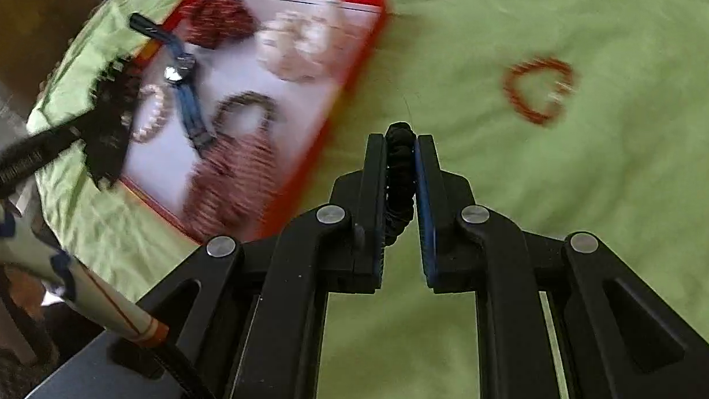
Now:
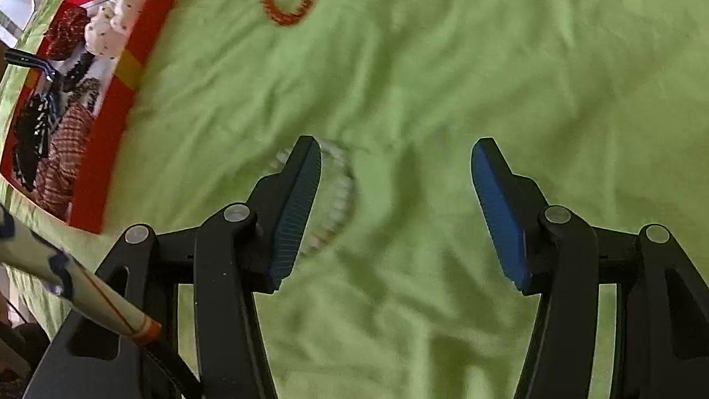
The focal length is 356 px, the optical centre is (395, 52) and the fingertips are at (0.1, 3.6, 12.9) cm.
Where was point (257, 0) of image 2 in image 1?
[497, 82]
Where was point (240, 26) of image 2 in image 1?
[483, 106]
